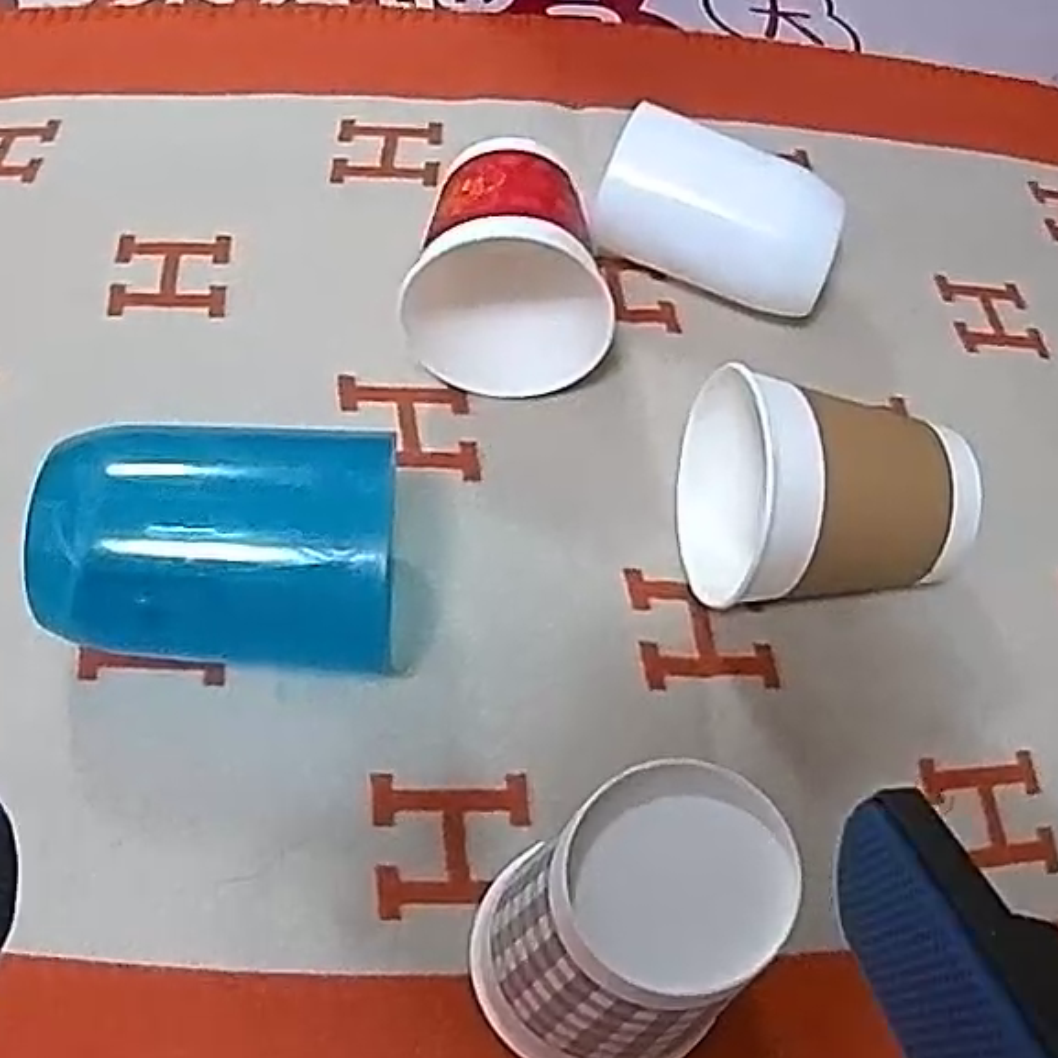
Q1. In the displayed image, does the blue cup at column 219, row 549 lie down or up relative to the white cup at column 721, row 206?
A1. down

Q2. which direction does the checked paper cup at column 631, row 941 need to be dragged to reach the brown-sleeved cup at column 820, row 514, right or left?
A2. right

Q3. Tell me whether the red cup at column 506, row 290 is left or right of the brown-sleeved cup at column 820, row 514 in the image.
A3. left

Q4. Which is it in the photo: is the white cup at column 721, row 206 to the left or to the right of the blue cup at column 219, row 549?
A4. right

Q5. I need to know whether the blue cup at column 219, row 549 is narrow enough for fingers that open to 4.8 centimetres. Is it?
A5. nope

Q6. To head to the brown-sleeved cup at column 820, row 514, should the red cup at column 506, row 290 move down or up in the image?
A6. down

